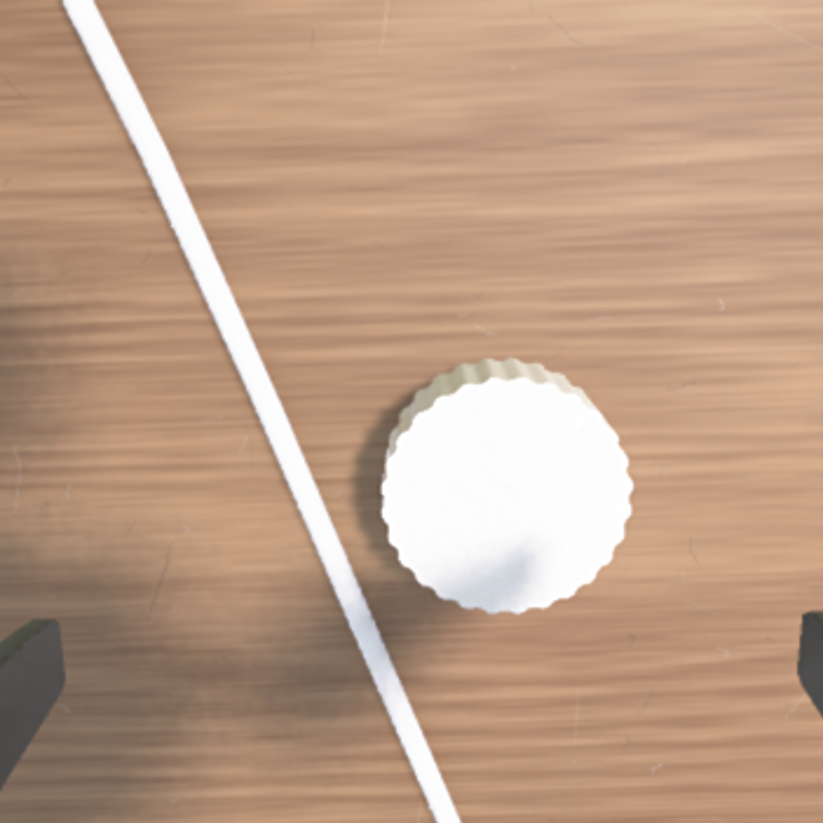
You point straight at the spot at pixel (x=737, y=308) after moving 6.6 centimeters right and 3.4 centimeters up.
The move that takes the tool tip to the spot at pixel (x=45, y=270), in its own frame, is 8.1 centimeters left, 4.1 centimeters up and 8.7 centimeters forward.
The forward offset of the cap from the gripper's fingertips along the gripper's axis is 6.8 centimeters.
